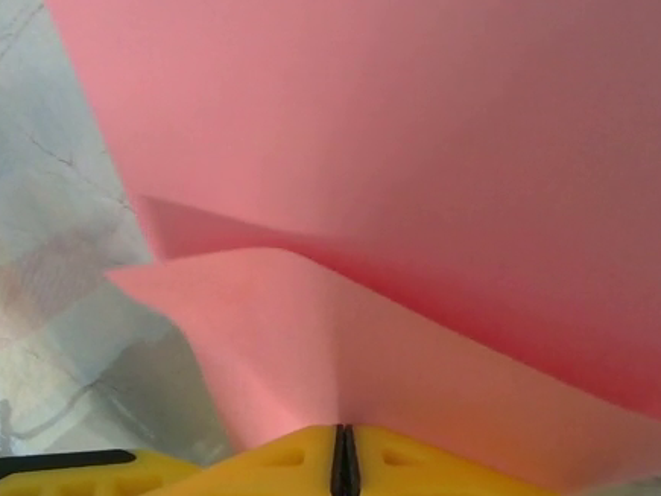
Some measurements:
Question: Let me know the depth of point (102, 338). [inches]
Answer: It's 6.0 in away.

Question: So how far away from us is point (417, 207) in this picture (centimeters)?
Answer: It's about 6.9 cm away.

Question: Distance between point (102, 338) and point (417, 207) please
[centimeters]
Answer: Best guess: 11.2 cm.

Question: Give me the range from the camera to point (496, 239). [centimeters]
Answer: I'd say 6.5 cm.

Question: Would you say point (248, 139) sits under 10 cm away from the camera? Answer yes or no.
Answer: yes

